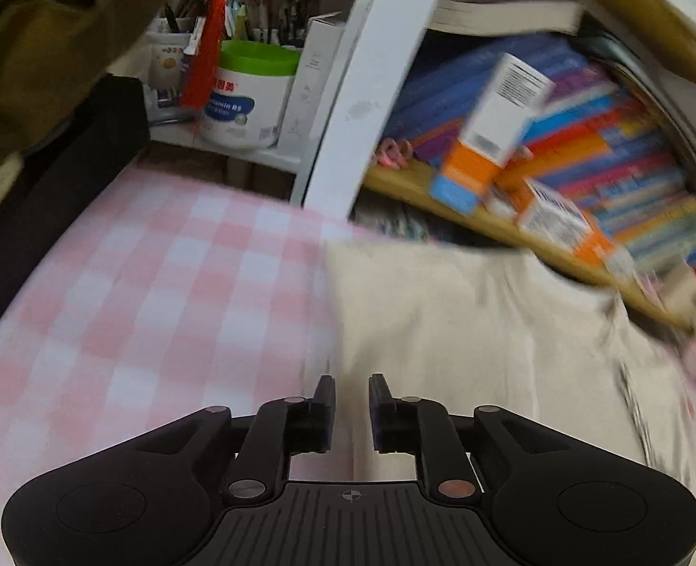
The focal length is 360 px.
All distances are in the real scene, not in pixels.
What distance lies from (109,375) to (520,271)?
0.33 m

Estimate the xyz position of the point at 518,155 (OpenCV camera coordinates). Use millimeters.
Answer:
(174, -133, 324)

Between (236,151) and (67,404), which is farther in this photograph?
(236,151)

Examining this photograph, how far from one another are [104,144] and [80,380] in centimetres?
18.3

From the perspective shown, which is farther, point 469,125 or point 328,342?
point 469,125

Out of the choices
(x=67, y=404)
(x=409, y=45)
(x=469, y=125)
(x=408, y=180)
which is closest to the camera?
(x=67, y=404)

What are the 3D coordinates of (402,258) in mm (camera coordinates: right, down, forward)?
(44, -20, 289)

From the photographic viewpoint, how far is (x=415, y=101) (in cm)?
30.0

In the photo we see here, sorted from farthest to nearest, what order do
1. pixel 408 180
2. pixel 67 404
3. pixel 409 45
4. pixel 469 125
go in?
pixel 408 180, pixel 469 125, pixel 409 45, pixel 67 404

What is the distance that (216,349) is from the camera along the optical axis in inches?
7.15

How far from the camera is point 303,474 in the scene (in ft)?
0.49

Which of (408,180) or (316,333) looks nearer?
(316,333)

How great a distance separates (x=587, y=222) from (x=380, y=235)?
0.23 m

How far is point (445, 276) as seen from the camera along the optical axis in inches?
11.47

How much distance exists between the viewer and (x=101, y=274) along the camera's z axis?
0.18 meters

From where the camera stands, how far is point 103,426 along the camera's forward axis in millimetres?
130

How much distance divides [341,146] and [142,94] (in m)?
0.19

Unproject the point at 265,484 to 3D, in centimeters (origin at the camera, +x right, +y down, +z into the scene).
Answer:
(-1.6, 3.9, 6.0)

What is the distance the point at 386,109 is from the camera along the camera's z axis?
0.763ft

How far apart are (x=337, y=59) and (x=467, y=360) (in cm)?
26.2

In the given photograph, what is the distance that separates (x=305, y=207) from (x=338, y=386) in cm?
15.9

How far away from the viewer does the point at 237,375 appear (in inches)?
6.90

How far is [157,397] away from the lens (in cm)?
15.1
